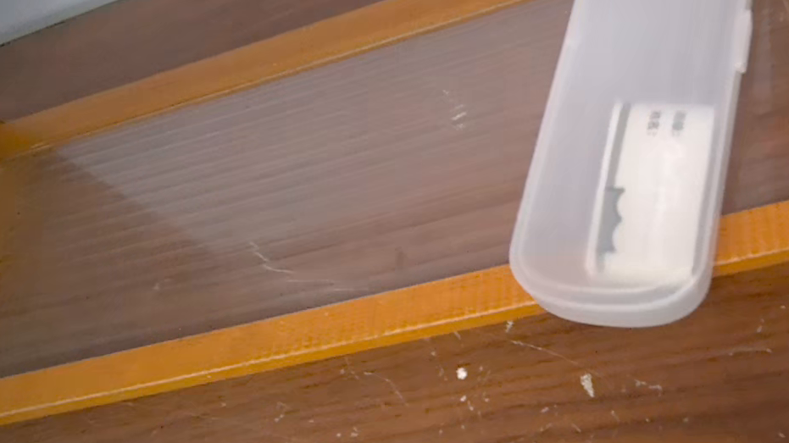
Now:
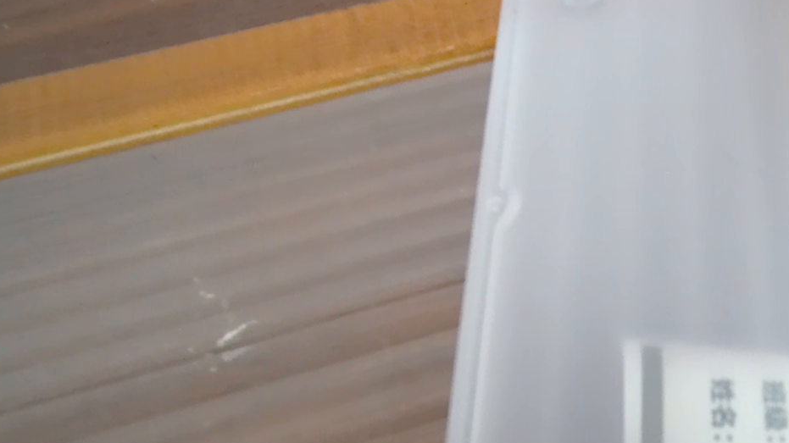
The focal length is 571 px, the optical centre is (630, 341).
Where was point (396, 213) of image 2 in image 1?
[537, 55]
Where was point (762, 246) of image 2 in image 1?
[696, 34]
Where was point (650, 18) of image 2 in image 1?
out of view
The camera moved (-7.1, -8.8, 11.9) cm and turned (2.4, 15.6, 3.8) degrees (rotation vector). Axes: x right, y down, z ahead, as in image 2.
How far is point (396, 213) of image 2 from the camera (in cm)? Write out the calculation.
Same point in image 1: (537, 55)
Lens distortion: small, but non-square pixels can throw off triangulation
Depth by eye ≈ 16.0 cm
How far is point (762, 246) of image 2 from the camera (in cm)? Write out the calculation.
Same point in image 1: (696, 34)
Lens distortion: small, but non-square pixels can throw off triangulation
Depth by eye ≈ 11.4 cm
